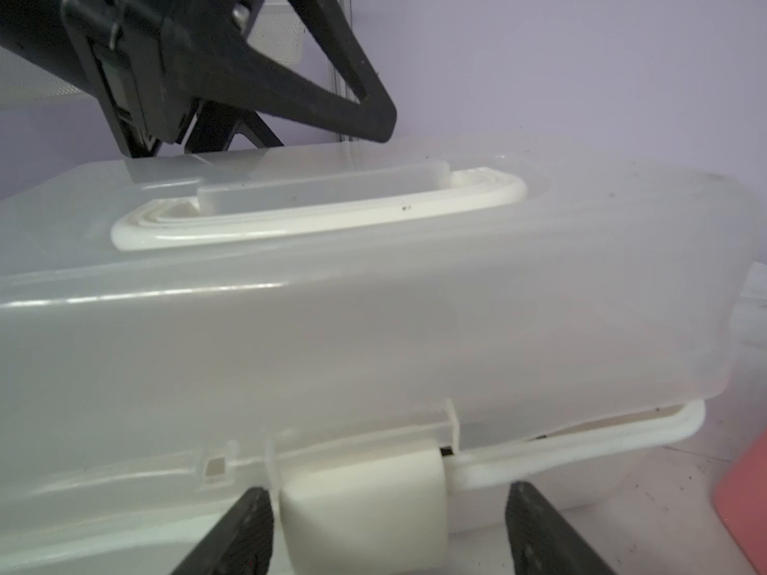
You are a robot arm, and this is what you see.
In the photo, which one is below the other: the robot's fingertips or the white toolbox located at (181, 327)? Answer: The robot's fingertips.
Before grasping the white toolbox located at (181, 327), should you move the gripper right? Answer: No.
